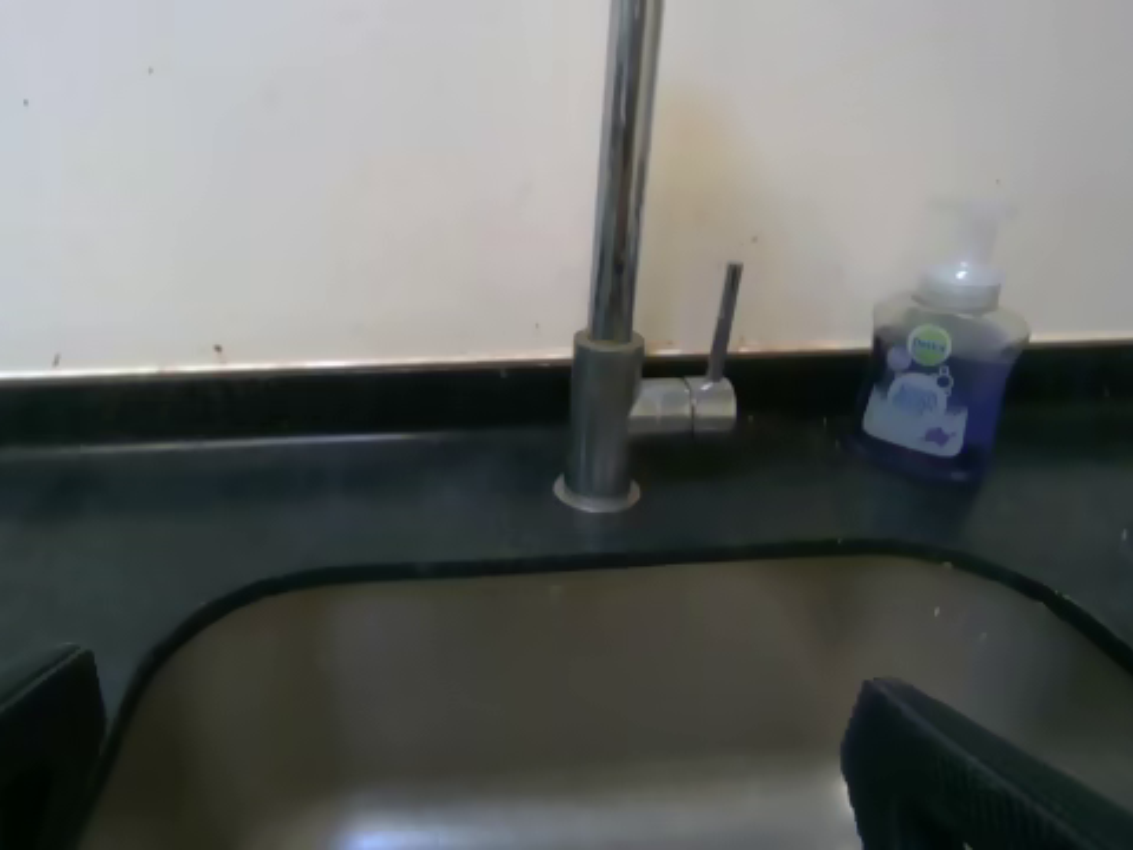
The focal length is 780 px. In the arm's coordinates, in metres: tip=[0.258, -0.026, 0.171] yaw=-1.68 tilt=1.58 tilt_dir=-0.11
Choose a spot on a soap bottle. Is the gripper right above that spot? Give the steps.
Soap bottle: pixel (938, 376)
Going straight down, the gripper lands: below the picture
Error right in the picture ≈ 0.261 m
Error up in the picture ≈ 0.347 m
Picture right, in the arm's axes = (cos(yaw), sin(yaw)) = (cos(-1.68), sin(-1.68)) = (-0.109, -0.994)
Picture up, in the arm's axes = (-sin(yaw), cos(yaw)) = (0.994, -0.109)
Move = error right × picture right + error up × picture up = 0.261 × (-0.109, -0.994) + 0.347 × (0.994, -0.109) = (0.316, -0.297) m
New position = tip + move = (0.258, -0.026) + (0.316, -0.297) = (0.574, -0.323) m
Length of the move = √(0.316² + (-0.297)²) = 0.434 m
Lined up (within 0.02 m)? 0.434 ≥ 0.02, so no
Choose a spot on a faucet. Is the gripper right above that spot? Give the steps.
Faucet: pixel (614, 237)
Going straight down, the gripper lands: below the picture
Error right in the picture ≈ 0.062 m
Error up in the picture ≈ 0.305 m
Picture right, in the arm's axes = (cos(yaw), sin(yaw)) = (cos(-1.68), sin(-1.68)) = (-0.109, -0.994)
Picture up, in the arm's axes = (-sin(yaw), cos(yaw)) = (0.994, -0.109)
Move = error right × picture right + error up × picture up = 0.062 × (-0.109, -0.994) + 0.305 × (0.994, -0.109) = (0.296, -0.095) m
New position = tip + move = (0.258, -0.026) + (0.296, -0.095) = (0.554, -0.121) m
Length of the move = √(0.296² + (-0.095)²) = 0.311 m
Lined up (within 0.02 m)? 0.311 ≥ 0.02, so no
